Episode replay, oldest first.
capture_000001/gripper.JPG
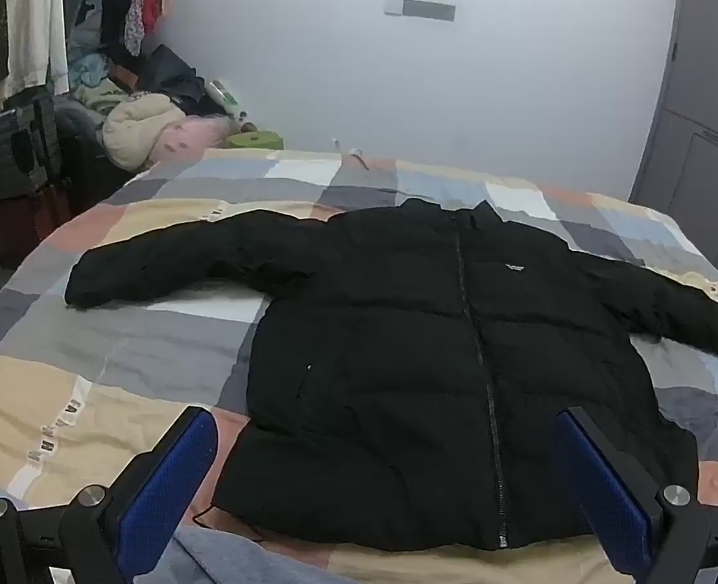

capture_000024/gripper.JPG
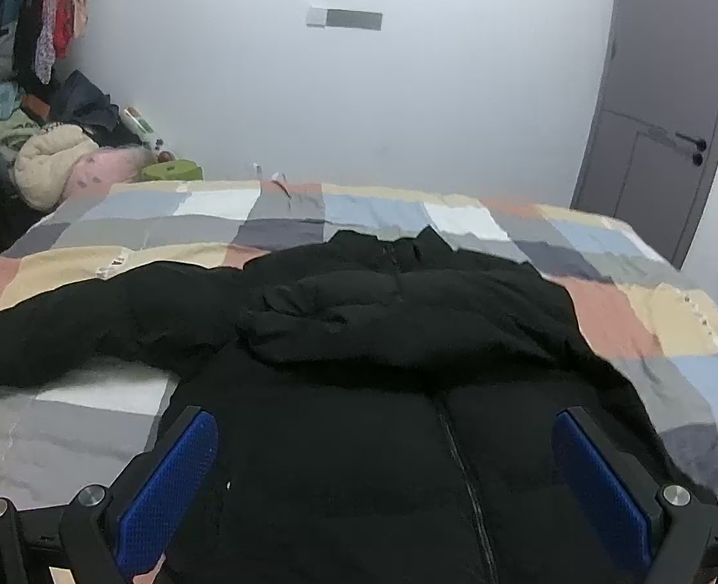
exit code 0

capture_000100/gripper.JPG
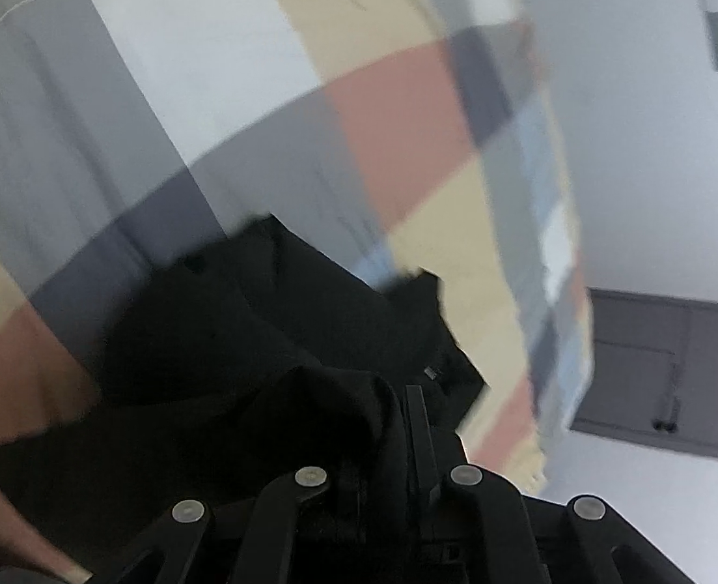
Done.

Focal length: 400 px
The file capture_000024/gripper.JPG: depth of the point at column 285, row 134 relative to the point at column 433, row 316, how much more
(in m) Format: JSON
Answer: {"estimate_m": 1.40}
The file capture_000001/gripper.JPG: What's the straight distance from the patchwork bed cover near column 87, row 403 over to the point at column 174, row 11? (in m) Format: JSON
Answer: {"estimate_m": 2.19}
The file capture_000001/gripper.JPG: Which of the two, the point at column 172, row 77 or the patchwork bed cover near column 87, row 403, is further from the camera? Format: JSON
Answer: {"estimate": "point at column 172, row 77"}
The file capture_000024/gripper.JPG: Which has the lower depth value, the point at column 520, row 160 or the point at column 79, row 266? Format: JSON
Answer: {"estimate": "point at column 79, row 266"}
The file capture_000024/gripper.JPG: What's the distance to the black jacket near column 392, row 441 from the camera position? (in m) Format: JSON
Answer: {"estimate_m": 0.35}
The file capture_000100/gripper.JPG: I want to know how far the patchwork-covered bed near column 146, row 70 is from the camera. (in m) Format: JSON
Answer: {"estimate_m": 0.25}
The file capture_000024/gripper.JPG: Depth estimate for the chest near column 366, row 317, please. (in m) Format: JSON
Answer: {"estimate_m": 0.43}
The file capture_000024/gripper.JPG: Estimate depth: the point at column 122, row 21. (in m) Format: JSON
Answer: {"estimate_m": 1.39}
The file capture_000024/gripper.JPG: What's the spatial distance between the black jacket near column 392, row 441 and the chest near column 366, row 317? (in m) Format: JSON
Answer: {"estimate_m": 0.14}
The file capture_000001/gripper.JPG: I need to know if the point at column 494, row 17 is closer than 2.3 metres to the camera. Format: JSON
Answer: {"estimate": true}
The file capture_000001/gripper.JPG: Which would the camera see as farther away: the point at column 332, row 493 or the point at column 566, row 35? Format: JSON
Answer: {"estimate": "point at column 566, row 35"}
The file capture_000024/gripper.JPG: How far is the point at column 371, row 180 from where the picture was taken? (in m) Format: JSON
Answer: {"estimate_m": 2.00}
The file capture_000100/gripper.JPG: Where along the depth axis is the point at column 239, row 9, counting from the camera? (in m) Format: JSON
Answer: {"estimate_m": 0.29}
